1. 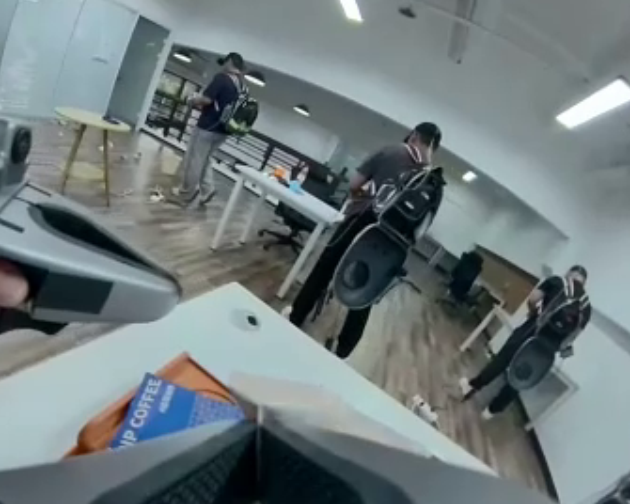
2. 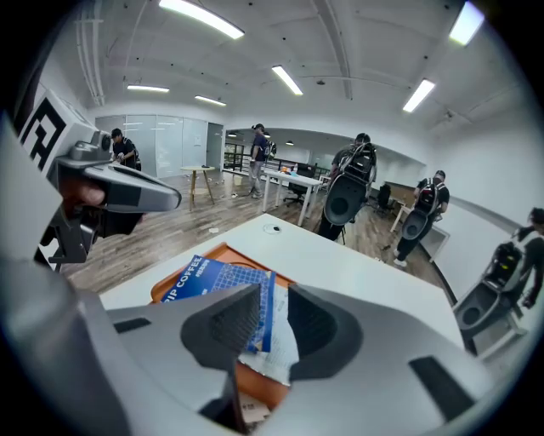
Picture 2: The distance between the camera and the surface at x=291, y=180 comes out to 6.4 ft.
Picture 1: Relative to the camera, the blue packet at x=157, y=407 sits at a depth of 0.6 ft.
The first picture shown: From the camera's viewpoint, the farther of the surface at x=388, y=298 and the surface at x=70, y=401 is the surface at x=388, y=298.
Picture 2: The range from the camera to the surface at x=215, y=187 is 10.8 ft.
